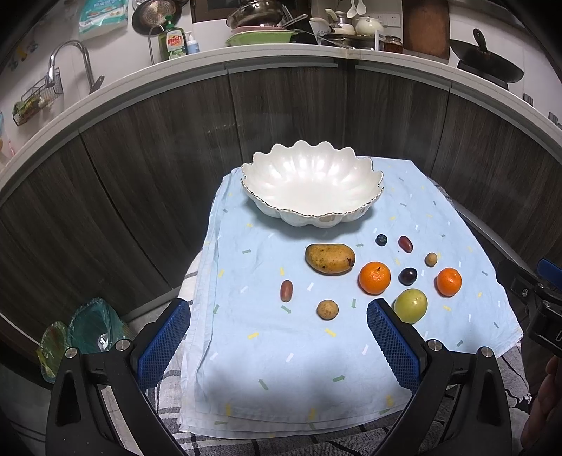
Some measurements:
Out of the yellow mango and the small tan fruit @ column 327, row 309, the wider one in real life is the yellow mango.
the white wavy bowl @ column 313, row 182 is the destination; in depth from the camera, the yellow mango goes farther
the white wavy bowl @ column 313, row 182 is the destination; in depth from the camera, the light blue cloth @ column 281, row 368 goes farther
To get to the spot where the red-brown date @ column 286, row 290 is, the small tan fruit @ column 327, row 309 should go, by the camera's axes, 5.1 cm to the left, 1.9 cm up and 3.2 cm forward.
